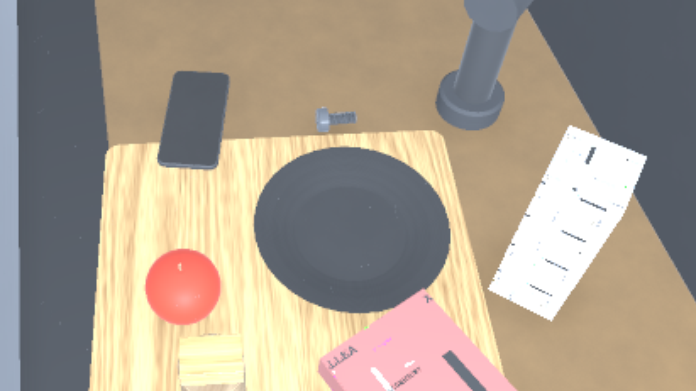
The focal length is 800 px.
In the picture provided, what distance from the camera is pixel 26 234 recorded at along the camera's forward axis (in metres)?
1.95

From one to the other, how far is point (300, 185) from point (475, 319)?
0.809 ft

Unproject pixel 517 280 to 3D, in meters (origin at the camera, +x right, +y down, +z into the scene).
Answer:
(0.174, 0.087, 0.873)

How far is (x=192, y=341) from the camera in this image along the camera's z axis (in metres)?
0.72

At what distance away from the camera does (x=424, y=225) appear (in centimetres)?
93.7

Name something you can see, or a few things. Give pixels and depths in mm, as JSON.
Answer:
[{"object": "plate", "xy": [351, 229], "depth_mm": 934}, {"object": "block", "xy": [210, 359], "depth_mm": 716}]

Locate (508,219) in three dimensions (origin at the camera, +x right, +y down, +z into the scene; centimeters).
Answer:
(18.4, 2.7, 96.9)

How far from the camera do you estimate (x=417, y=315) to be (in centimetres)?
84.7

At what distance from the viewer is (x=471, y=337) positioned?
2.881 ft

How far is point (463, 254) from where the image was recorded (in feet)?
3.07

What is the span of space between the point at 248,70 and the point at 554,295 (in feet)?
1.58

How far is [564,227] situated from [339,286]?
24.6 cm

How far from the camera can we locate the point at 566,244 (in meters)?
0.79

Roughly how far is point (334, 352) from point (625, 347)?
30.9 cm

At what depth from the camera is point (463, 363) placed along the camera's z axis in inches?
32.40
